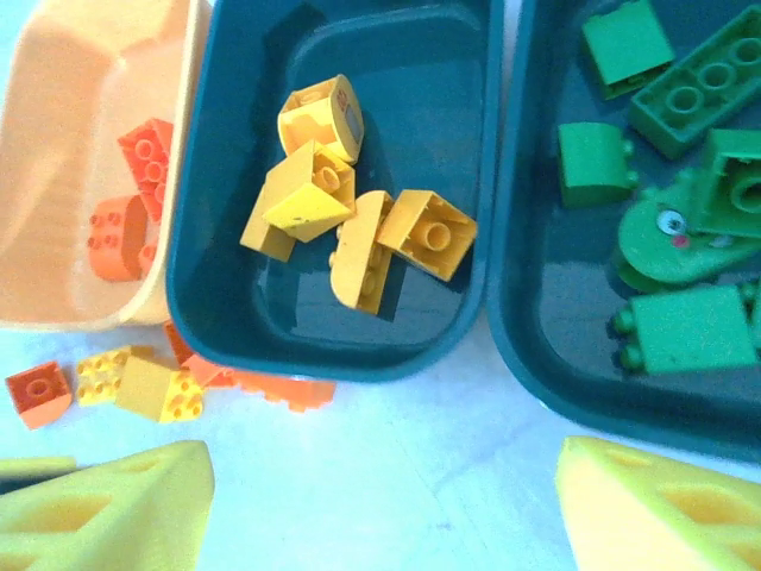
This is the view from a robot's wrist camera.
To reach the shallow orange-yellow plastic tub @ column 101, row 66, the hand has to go left.
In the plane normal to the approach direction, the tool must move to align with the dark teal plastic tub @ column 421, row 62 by 0.03 meters to the right and 0.07 meters up.
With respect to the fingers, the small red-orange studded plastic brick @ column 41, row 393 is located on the left.
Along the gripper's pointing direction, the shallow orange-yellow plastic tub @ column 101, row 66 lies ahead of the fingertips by 0.34 meters.
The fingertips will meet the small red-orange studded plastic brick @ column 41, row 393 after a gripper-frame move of 0.24 meters to the left, 0.14 meters down and 0.19 meters forward.
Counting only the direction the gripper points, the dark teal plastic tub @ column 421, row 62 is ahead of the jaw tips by 0.25 meters.
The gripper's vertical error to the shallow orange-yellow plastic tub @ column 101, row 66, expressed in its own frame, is 0.07 meters up.
